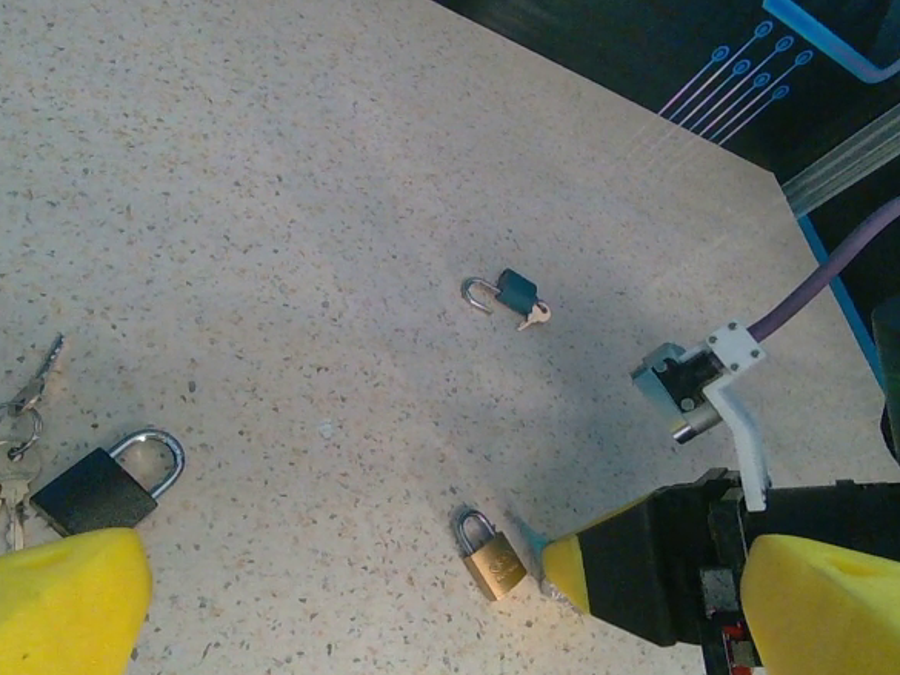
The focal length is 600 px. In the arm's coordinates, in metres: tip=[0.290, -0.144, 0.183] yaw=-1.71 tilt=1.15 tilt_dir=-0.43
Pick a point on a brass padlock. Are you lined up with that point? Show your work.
Brass padlock: at (494, 566)
Going straight down, the gripper lands at: (193, 663)
Error right in the image ≈ 0.127 m
Error up in the image ≈ 0.049 m
Image right, in the arm's axes = (cos(yaw), sin(yaw)) = (cos(-1.71), sin(-1.71)) = (-0.139, -0.990)
Image up, in the arm's axes = (-sin(yaw), cos(yaw)) = (0.990, -0.139)
Move = error right × image right + error up × image up = 0.127 × (-0.139, -0.990) + 0.049 × (0.990, -0.139) = (0.031, -0.133) m
New position = tip + move = (0.290, -0.144) + (0.031, -0.133) = (0.321, -0.277) m
Length of the move = √(0.031² + (-0.133)²) = 0.137 m
Lined up (within 0.02 m)? 0.137 ≥ 0.02, so no
